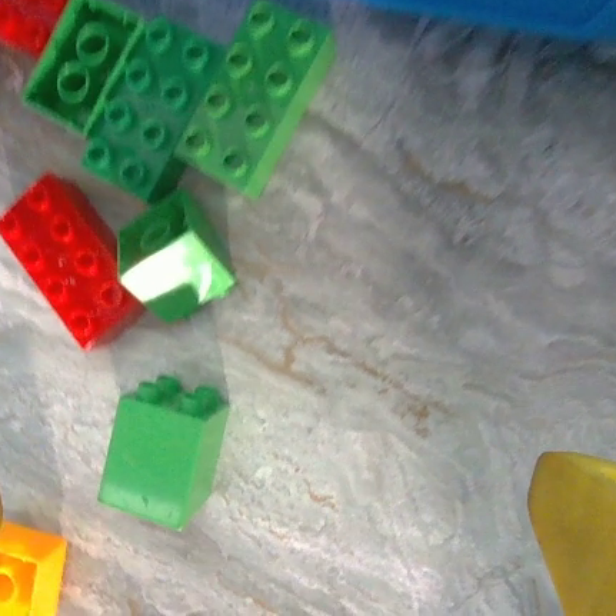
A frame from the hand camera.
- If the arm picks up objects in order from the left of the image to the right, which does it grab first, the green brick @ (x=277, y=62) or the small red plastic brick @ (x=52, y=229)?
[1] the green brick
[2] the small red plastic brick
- 2
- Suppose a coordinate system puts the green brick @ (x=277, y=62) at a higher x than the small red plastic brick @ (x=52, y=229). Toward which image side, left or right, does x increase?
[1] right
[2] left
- 1
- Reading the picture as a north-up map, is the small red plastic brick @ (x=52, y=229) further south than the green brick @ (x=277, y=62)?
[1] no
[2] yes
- 2
